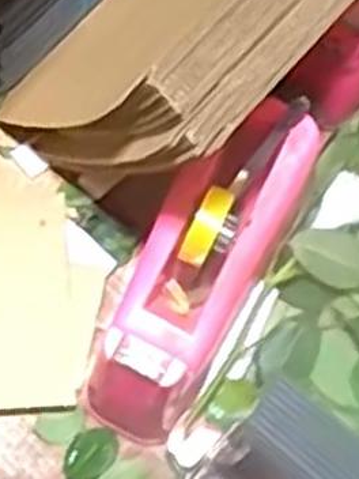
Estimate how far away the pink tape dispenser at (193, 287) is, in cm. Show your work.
Edges: (295, 100), (117, 431)
Real size: about 22.1 cm
Apparent size = sqrt((295 - 117)^2 + (431 - 100)^2) = 376 px
Focal length: about 1020 px
Distance from the camera = focal length * real size / apparent size = 1020 * 22.1 / 376 = 60.0 cm
